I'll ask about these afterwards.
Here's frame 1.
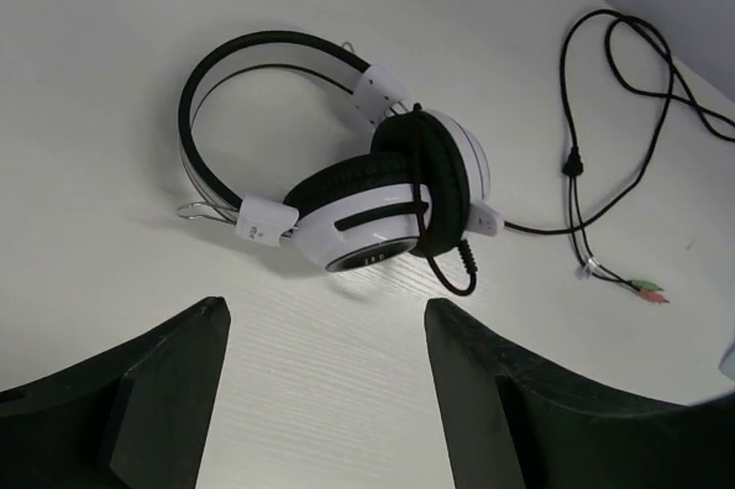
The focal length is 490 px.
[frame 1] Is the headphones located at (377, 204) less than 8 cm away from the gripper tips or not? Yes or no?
no
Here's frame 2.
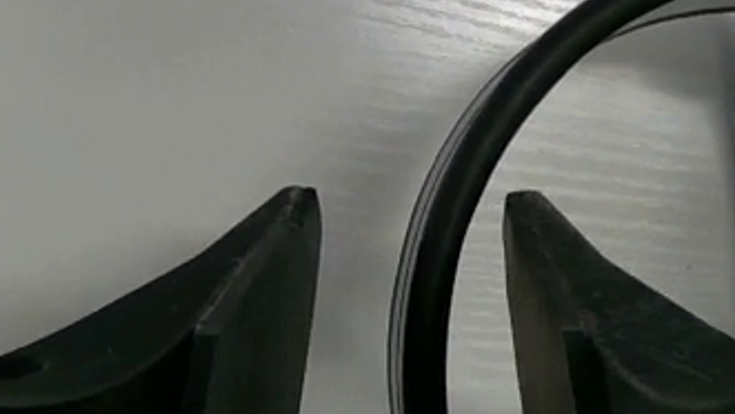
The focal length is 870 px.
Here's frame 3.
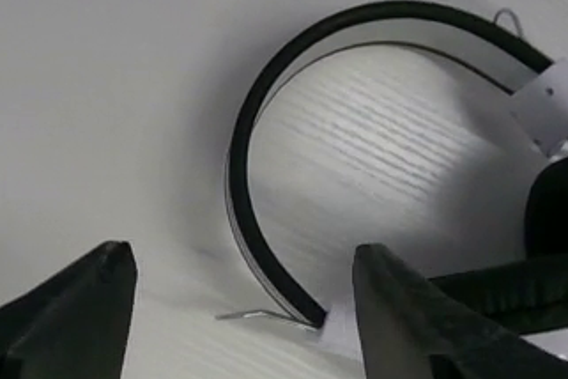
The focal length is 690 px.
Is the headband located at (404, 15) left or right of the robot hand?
right
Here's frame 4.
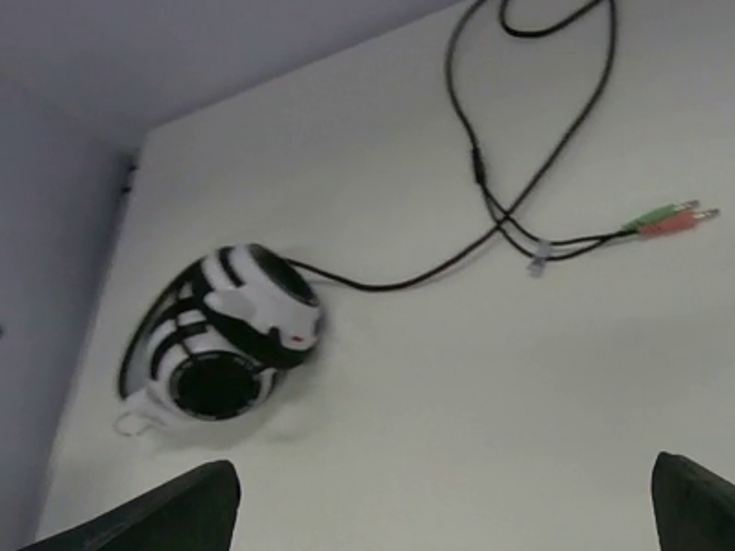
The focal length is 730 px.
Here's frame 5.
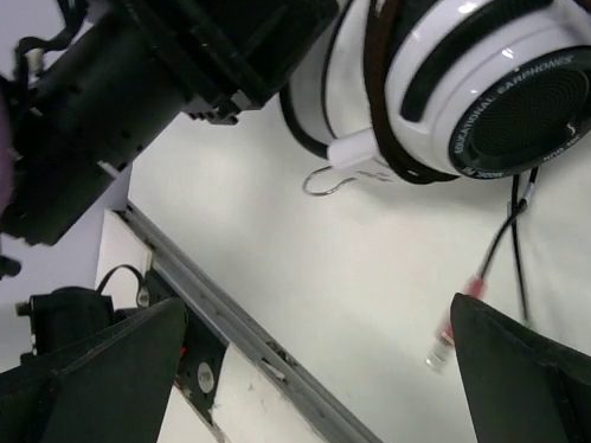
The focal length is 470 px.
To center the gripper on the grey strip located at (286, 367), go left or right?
left
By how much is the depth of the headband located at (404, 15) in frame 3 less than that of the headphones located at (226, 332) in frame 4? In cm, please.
21.8
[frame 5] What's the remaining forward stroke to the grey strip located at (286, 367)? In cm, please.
8.5
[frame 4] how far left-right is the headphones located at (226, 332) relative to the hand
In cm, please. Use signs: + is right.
-16.0
